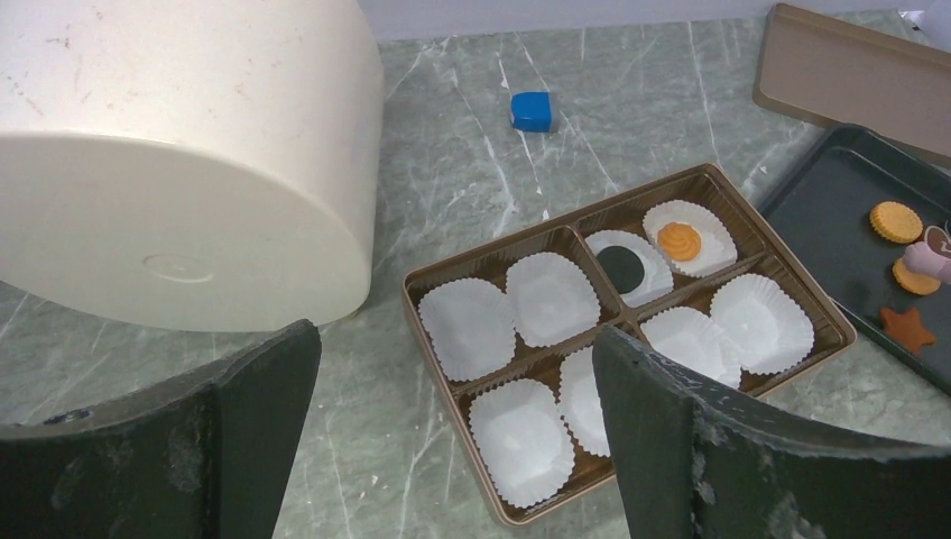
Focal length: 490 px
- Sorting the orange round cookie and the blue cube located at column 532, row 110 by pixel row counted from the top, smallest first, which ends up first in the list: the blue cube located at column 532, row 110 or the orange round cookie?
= the blue cube
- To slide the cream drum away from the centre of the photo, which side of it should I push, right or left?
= right
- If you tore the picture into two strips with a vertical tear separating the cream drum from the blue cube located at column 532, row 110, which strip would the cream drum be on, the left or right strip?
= left
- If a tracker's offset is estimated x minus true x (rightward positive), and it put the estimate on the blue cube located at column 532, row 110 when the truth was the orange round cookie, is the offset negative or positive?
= negative
